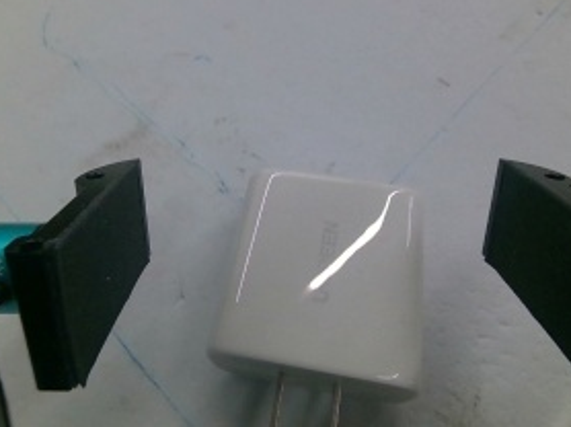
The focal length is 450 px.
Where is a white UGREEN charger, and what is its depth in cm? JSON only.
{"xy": [317, 323], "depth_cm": 10.1}
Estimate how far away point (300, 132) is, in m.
0.16
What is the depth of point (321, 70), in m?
0.18
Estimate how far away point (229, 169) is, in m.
0.15
